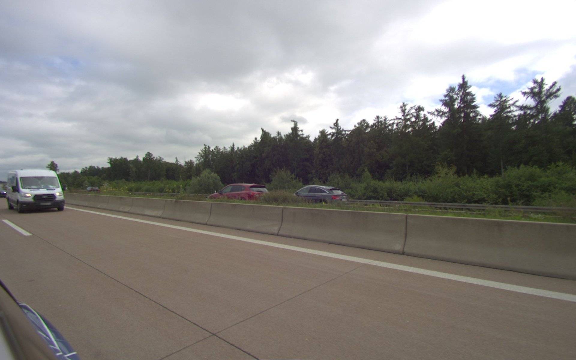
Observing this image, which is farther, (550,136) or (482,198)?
(550,136)

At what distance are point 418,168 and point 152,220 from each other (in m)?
78.5

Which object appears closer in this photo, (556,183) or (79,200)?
(79,200)

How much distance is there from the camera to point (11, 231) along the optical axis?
386 inches

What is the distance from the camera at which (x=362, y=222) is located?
6.90 metres

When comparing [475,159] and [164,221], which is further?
[475,159]

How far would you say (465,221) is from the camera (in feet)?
18.3

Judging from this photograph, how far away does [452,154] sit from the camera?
2927 inches

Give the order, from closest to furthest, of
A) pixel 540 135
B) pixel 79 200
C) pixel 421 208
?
1. pixel 421 208
2. pixel 79 200
3. pixel 540 135

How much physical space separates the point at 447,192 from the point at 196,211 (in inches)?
1607

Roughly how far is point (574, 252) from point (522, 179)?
135 feet

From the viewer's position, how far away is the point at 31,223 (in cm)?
1186

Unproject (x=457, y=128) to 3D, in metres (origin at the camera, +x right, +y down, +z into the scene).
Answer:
(44.23, -12.48, 76.11)

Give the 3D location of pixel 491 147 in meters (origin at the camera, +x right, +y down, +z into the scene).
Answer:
(51.83, -7.67, 74.58)

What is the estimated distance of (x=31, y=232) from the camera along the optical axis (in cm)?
944

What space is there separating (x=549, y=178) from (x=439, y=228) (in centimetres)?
4417

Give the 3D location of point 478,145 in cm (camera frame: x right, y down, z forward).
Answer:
(4860, -808, 7471)

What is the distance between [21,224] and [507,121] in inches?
3242

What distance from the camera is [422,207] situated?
8186mm

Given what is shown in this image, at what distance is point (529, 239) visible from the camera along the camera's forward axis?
492cm

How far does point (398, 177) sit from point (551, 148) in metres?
31.8

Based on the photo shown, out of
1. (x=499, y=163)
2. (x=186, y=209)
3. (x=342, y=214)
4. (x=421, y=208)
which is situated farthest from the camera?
(x=499, y=163)

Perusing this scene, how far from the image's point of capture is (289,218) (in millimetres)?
8366
